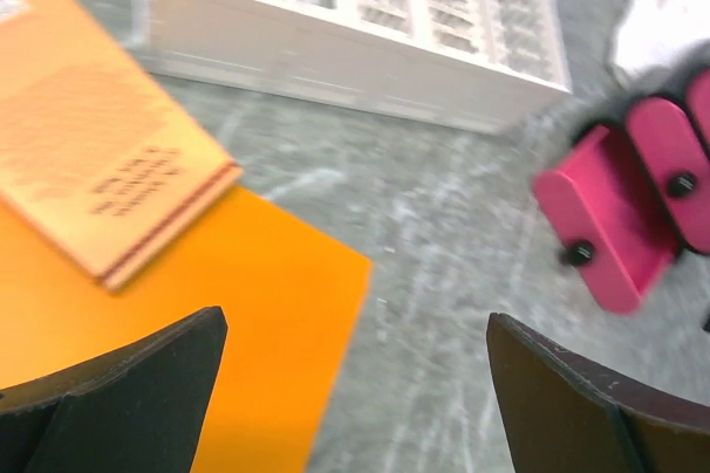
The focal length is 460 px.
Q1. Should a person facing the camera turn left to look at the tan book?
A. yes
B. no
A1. B.

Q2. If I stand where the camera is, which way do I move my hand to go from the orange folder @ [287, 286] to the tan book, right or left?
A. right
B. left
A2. B.

